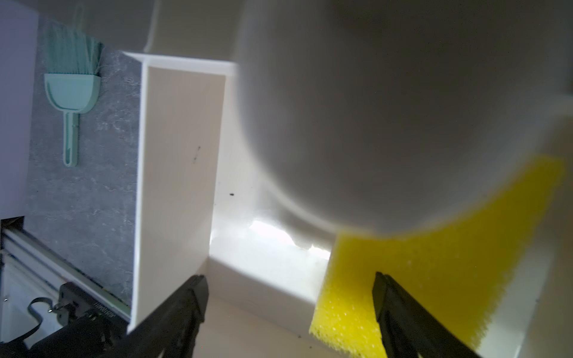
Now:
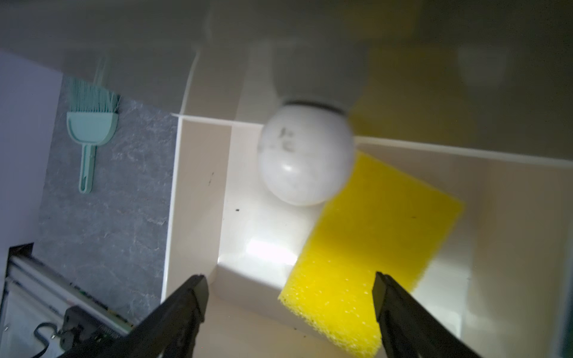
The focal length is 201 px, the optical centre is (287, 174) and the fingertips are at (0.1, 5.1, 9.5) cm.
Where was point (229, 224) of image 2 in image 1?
[222, 210]
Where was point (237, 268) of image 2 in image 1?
[233, 262]
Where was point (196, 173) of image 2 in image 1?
[174, 146]
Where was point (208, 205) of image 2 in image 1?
[195, 188]
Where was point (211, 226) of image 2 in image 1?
[199, 213]
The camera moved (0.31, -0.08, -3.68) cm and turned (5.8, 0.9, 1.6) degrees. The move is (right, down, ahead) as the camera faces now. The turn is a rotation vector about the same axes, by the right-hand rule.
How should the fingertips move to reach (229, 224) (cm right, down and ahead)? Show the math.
Match in image 1: (222, 210)
Lens distortion: small
Without the rotation = (222, 210) rotated by (-5.8, -0.9, -1.6) degrees = (218, 234)
Disparity in x = 218 − 229 = -11 px
Pixels from centre = 218 − 287 = -69 px
Depth = (focal length × move right − pixels from centre × move ahead) ÷ disparity = (201 × 0.31 − (-69) × (-3.68)) ÷ (-11) = (62.31 − 253.92) ÷ (-11) = -191.61 ÷ (-11) = 17.4 cm
Right of the camera ≈ -5.0 cm
Down from the camera ≈ 4.0 cm
From the fingertips = (right, down, depth) − fingertips = (-5.0, 4.0, 17.4) − (0.1, 5.1, 9.5) = (-5.1, -1.1, 7.9) cm
Would closing now pinch that exact spot? no
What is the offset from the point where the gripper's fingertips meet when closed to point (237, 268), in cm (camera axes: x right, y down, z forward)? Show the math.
Match in image 1: (233, 262)
Lens distortion: small
Without the rotation = (233, 262) rotated by (-5.8, -0.9, -1.6) degrees = (230, 290)
Disparity in y = 290 − 268 = 22 px
Pixels from centre = 290 − 174 = 116 px
Depth = (focal length × move down − pixels from centre × move ahead) ÷ disparity = (201 × (-0.08) − 116 × (-3.68)) ÷ 22 = (-16.08 − (-426.88)) ÷ 22 = 410.8 ÷ 22 = 18.7 cm
Right of the camera ≈ -4.6 cm
Down from the camera ≈ 8.1 cm
From the fingertips = (right, down, depth) − fingertips = (-4.6, 8.1, 18.7) − (0.1, 5.1, 9.5) = (-4.7, 3.0, 9.2) cm
Would closing now pinch that exact spot? no
